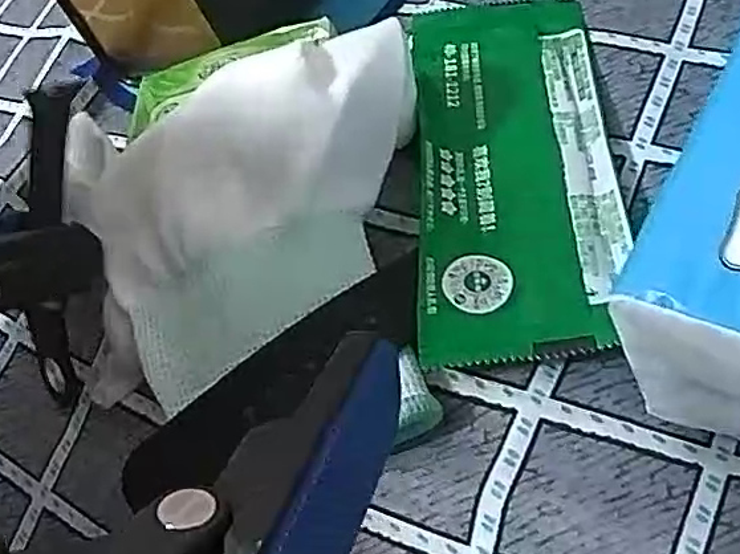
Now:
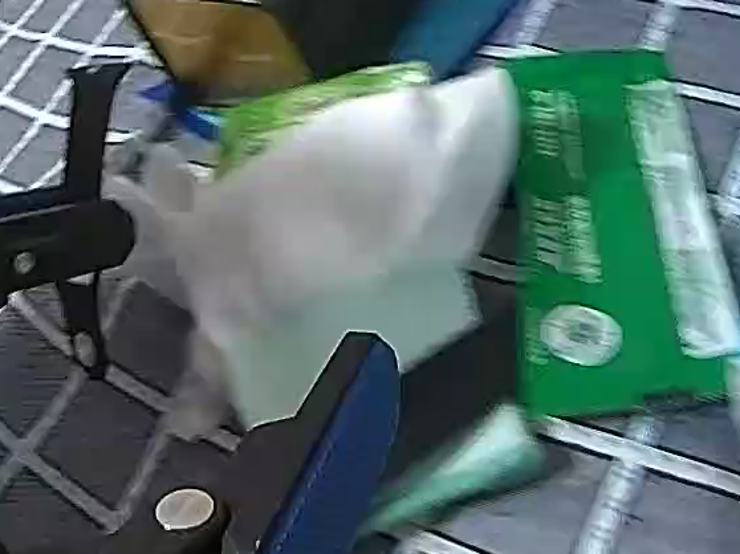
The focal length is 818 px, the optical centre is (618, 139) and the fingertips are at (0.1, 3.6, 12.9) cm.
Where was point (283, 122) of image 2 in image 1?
[192, 85]
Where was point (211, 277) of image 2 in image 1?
[120, 240]
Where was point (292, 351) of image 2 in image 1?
[195, 310]
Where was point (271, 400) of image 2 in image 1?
[179, 361]
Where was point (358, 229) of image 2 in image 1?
[256, 185]
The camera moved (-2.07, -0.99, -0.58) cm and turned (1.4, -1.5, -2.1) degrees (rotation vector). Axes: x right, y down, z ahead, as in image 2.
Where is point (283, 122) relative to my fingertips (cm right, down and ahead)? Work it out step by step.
Match in image 1: (192, 85)
Lens distortion: too large to triangulate
Depth ≈ 23.4 cm
Right of the camera ≈ -10.2 cm
Down from the camera ≈ -0.5 cm
Offset = (right, down, depth) − fingertips = (-10.2, -0.5, 23.4) − (0.1, 3.6, 12.9) = (-10.3, -4.1, 10.5) cm
Would closing now pinch that exact spot? no
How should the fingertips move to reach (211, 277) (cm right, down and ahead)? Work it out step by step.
Match in image 1: (120, 240)
Lens distortion: too large to triangulate
Depth ≈ 19.6 cm
Right of the camera ≈ -10.8 cm
Down from the camera ≈ 3.7 cm
Offset = (right, down, depth) − fingertips = (-10.8, 3.7, 19.6) − (0.1, 3.6, 12.9) = (-10.9, 0.1, 6.7) cm
Would closing now pinch that exact spot? no
